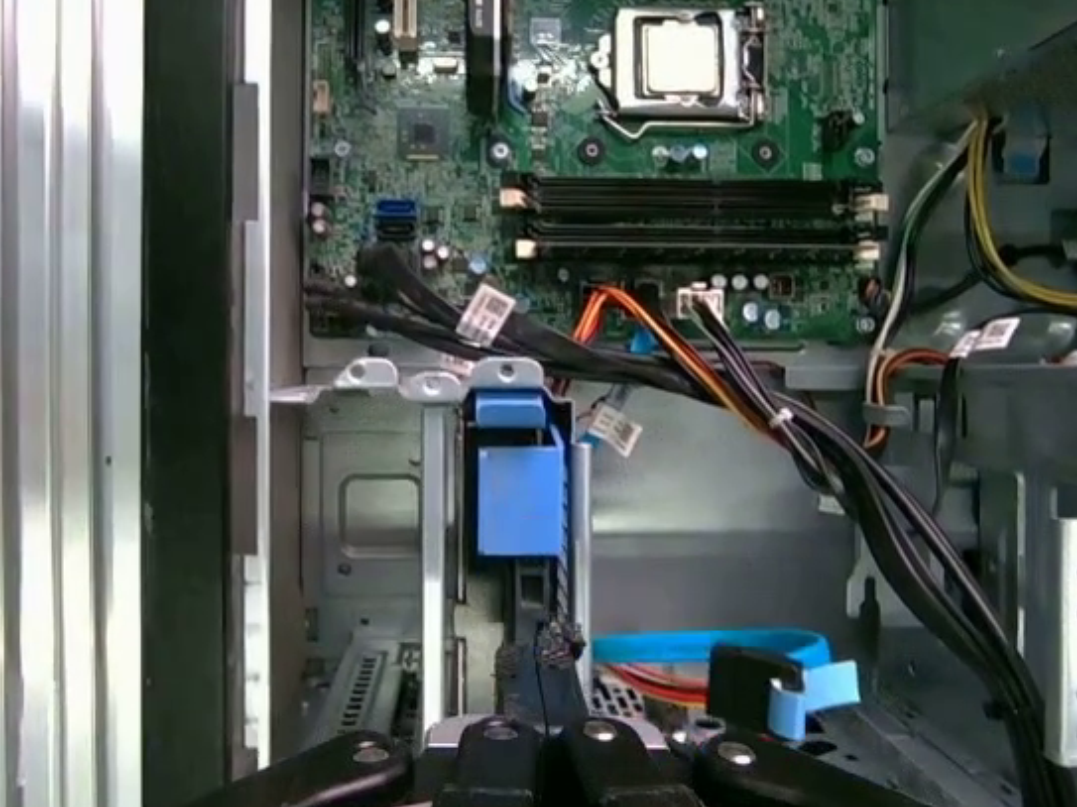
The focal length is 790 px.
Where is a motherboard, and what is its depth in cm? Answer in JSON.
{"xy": [578, 88], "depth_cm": 33.2}
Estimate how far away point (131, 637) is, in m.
0.344
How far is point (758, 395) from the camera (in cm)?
27.8
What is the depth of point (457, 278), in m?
0.329
